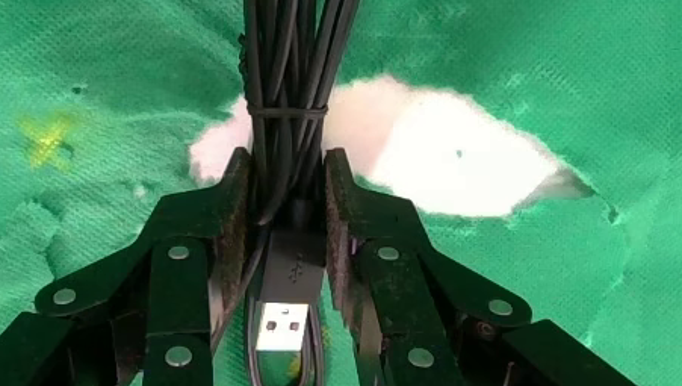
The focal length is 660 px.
Figure out whether point (11, 76) or point (501, 141) is nearer the camera.
=> Going with point (11, 76).
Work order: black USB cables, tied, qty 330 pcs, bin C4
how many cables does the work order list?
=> 330 pcs
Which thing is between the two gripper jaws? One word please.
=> Cable
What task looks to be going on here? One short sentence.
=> The gripper is picking up or holding a bundled USB cable.
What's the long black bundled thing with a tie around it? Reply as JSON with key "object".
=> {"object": "cable"}
